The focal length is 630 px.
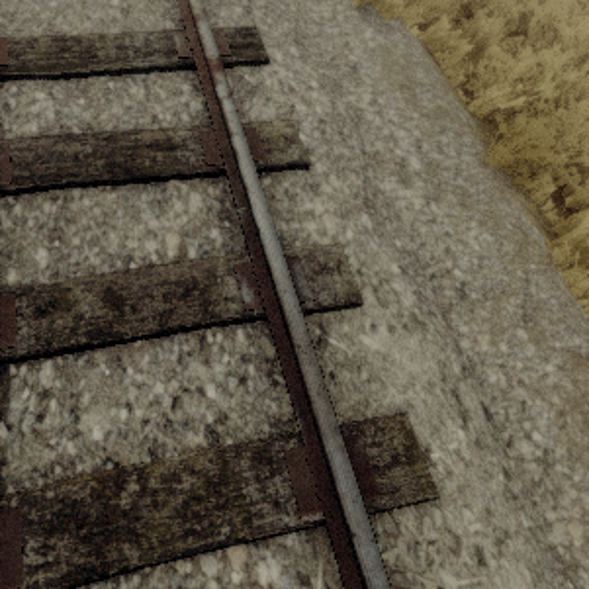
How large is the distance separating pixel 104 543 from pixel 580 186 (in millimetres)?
4401

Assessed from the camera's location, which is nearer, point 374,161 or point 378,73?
point 374,161

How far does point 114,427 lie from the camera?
9.89 feet

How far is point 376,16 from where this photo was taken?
206 inches

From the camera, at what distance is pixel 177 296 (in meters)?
3.33

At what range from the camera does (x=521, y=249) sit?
14.2ft

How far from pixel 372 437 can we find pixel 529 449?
3.13 ft

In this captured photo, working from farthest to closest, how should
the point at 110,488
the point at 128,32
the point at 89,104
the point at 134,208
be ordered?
1. the point at 128,32
2. the point at 89,104
3. the point at 134,208
4. the point at 110,488

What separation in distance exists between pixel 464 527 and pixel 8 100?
11.4ft

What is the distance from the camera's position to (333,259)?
12.0ft

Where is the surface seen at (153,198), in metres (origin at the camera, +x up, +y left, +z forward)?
(0.58, 0.85, 3.64)

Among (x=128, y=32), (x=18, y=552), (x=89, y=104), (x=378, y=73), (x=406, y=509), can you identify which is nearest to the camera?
(x=18, y=552)

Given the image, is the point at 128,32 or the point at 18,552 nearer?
the point at 18,552

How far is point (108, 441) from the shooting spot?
9.78 ft

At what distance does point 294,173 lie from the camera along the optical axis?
13.0ft

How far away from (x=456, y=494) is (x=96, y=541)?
5.43 feet

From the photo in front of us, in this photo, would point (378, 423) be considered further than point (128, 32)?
No

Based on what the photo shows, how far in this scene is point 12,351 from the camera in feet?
9.81

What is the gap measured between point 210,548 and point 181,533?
14cm

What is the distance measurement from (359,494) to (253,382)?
28.2 inches

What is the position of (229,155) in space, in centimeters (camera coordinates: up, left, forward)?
(88, 41, 381)

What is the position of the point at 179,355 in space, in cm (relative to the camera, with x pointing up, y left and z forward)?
(-29, 60, 325)

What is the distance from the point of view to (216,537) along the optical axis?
2.87 meters
